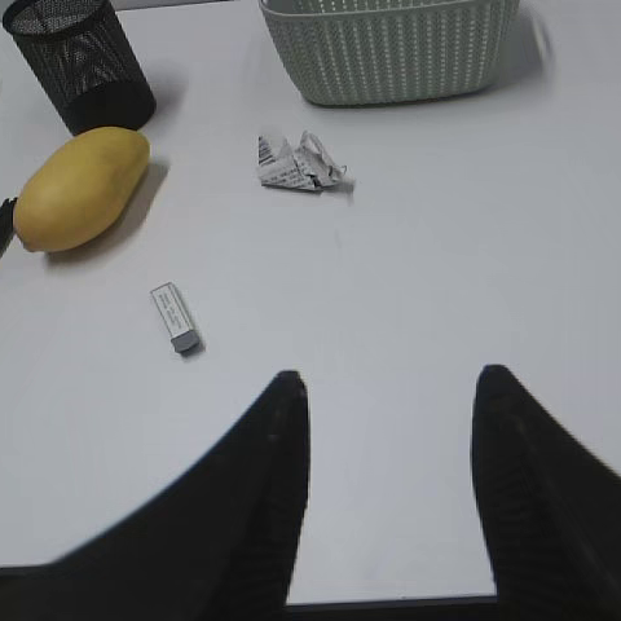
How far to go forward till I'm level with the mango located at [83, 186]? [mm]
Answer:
315 mm
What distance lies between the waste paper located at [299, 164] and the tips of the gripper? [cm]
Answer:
37.8 cm
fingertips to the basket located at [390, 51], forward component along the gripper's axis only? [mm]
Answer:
395 mm
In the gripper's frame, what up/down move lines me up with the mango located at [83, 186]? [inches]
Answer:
1.6 in down
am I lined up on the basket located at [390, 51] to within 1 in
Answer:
no
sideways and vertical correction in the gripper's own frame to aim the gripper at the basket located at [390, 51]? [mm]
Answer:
6 mm right, 38 mm up
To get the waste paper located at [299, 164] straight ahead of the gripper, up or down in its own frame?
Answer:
down
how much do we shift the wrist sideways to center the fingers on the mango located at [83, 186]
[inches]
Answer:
7.8 in left
